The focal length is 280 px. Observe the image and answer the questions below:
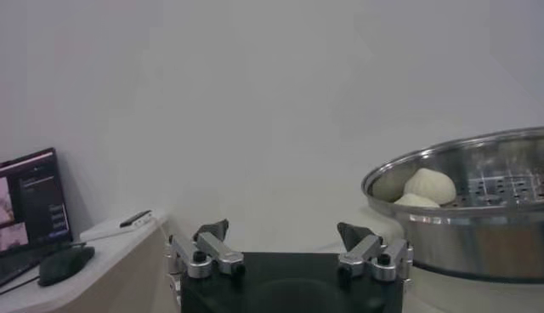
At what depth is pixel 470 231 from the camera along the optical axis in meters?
0.257

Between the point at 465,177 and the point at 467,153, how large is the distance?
0.041 metres

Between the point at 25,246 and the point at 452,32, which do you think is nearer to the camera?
the point at 452,32

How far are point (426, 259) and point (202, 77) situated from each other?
597mm

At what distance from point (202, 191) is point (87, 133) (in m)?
0.342

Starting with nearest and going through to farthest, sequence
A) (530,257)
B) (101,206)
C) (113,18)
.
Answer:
(530,257), (113,18), (101,206)

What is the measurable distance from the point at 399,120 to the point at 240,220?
0.464 meters

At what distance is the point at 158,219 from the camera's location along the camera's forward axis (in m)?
0.700

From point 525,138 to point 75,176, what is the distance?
38.45 inches

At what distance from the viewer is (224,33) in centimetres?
66.4

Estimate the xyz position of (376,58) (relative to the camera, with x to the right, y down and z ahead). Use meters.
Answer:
(0.237, -0.227, 0.637)

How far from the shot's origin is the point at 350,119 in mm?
667

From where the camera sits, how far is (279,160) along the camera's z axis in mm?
698

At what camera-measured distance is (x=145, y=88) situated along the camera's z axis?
70.2cm

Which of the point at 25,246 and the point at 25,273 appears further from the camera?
the point at 25,246

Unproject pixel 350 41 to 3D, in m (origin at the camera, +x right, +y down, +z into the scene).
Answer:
(0.177, -0.266, 0.638)

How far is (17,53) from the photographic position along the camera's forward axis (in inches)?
28.36

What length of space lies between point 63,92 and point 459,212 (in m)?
0.887

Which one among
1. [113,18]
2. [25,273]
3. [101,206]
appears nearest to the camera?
[25,273]

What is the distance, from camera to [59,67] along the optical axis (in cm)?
71.5

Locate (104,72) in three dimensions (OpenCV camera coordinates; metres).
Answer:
(-0.431, -0.216, 0.706)

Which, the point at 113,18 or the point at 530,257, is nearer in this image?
the point at 530,257

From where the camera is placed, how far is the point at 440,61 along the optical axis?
0.622 metres
